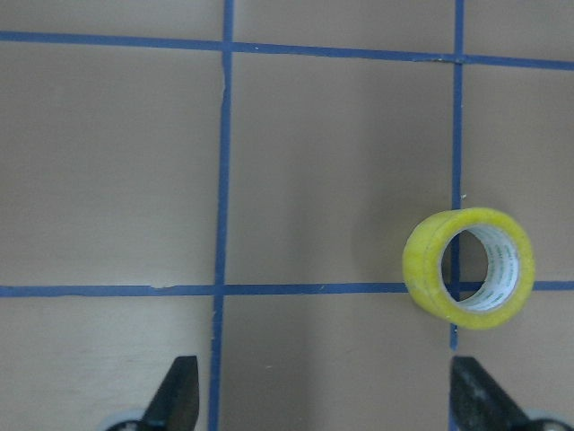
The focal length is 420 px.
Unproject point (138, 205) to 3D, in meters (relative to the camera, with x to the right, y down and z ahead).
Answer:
(-0.144, -0.012, 0.397)

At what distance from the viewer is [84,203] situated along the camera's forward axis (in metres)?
0.39

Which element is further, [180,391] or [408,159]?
[408,159]

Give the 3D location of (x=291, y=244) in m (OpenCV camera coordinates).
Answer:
(0.003, 0.027, 0.413)

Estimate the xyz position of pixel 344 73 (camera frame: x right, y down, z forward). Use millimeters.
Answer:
(57, -147, 426)

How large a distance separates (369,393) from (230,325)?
15.4cm

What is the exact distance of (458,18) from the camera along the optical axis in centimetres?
44.3

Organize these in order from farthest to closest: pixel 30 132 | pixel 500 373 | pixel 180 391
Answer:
pixel 500 373 > pixel 30 132 > pixel 180 391

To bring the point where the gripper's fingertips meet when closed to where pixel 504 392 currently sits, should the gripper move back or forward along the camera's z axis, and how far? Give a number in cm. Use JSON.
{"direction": "back", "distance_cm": 4.1}

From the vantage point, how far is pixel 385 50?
432 millimetres

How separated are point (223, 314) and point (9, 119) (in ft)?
0.89

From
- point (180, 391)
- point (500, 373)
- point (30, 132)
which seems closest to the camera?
point (180, 391)

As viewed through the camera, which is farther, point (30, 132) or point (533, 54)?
point (533, 54)

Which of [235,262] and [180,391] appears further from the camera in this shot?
[235,262]

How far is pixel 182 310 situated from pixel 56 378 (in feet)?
0.42

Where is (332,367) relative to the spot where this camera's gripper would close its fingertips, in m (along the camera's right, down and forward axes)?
(0.030, 0.091, 0.252)

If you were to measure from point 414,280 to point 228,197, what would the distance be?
7.69 inches

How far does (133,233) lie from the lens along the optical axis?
15.58 inches

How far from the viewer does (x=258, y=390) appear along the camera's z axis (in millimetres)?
402

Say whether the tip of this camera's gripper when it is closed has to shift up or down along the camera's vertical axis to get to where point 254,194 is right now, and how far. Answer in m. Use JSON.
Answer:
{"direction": "up", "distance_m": 0.080}

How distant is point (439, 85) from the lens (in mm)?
438

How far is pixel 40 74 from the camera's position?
1.287 ft

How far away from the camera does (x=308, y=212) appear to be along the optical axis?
416mm

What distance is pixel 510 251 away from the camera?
1.306 ft

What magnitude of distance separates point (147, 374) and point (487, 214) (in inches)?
13.86

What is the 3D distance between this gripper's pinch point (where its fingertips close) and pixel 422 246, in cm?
25.4

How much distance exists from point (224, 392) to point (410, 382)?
0.19 m
